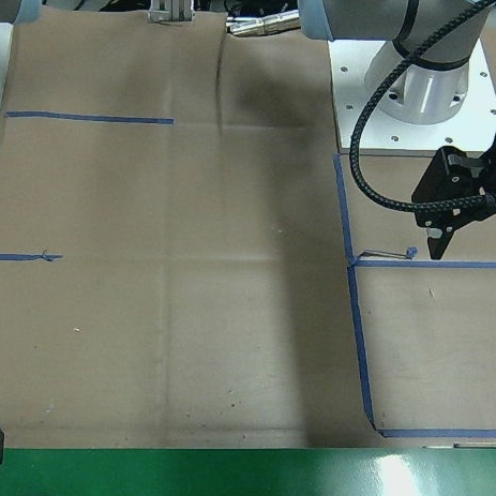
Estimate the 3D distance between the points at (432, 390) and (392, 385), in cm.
4.9
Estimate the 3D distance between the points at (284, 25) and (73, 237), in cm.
49.5
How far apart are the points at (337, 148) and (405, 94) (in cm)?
12.1
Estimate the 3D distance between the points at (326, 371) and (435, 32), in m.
0.470
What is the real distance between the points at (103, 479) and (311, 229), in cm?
45.2
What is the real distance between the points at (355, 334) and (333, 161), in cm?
28.3
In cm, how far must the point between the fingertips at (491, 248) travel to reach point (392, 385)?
32.8
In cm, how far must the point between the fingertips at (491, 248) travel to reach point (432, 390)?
33.7
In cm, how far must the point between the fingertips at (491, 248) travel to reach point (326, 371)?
34.0
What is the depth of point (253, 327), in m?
0.930
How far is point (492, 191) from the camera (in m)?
0.525
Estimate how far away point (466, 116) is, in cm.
109.4
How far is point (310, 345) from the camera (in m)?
0.923
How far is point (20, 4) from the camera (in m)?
0.938
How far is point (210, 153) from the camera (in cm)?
107.2
